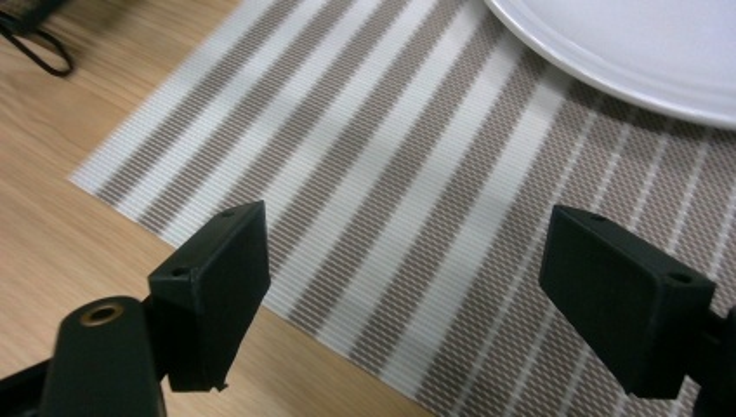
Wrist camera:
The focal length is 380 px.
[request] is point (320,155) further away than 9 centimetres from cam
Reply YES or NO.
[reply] YES.
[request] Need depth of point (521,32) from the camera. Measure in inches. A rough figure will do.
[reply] It's 5 inches away.
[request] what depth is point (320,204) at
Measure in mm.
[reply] It's roughly 136 millimetres from the lens.
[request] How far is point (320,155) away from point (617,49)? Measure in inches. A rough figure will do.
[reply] ~5 inches
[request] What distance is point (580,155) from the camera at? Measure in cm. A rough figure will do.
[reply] It's about 14 centimetres away.
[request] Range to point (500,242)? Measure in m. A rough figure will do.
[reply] Looks like 0.13 metres.
